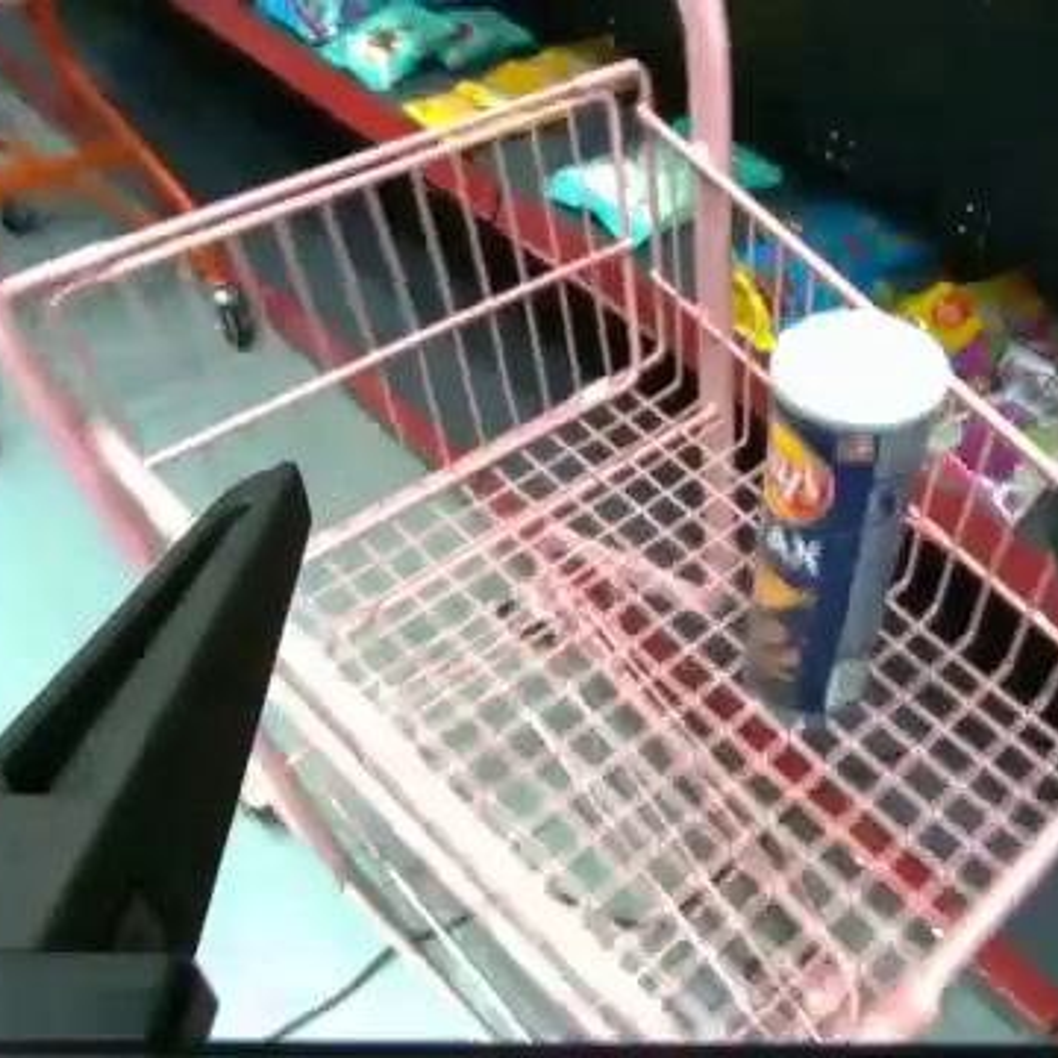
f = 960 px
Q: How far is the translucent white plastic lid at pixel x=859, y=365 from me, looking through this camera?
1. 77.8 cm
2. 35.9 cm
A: 2. 35.9 cm
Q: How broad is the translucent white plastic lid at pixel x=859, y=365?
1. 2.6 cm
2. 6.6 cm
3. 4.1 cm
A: 2. 6.6 cm
